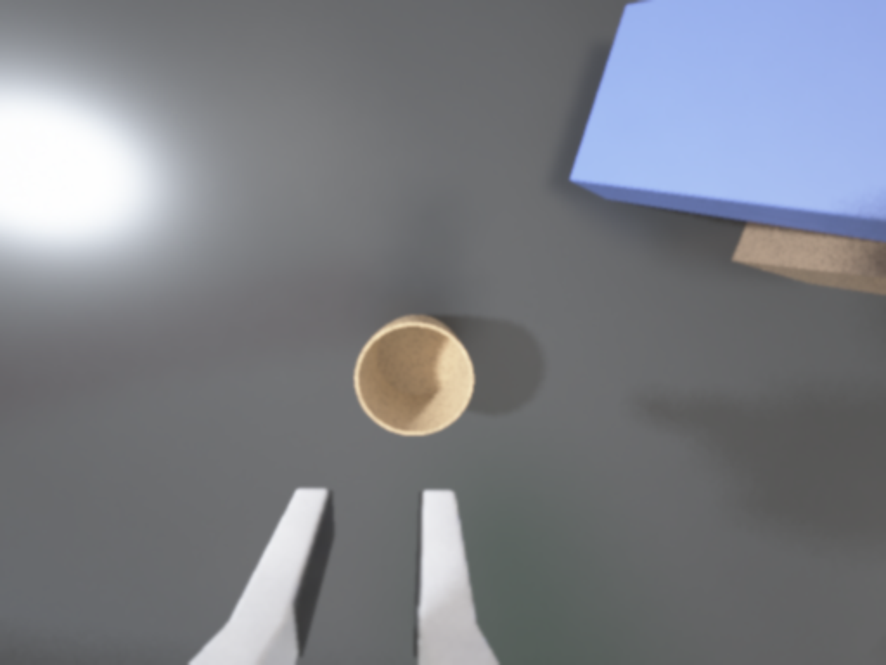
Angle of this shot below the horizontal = 77°
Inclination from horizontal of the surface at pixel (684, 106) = 51°
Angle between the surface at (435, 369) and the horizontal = 0°
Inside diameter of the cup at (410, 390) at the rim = 1.7 in
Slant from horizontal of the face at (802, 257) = 90°
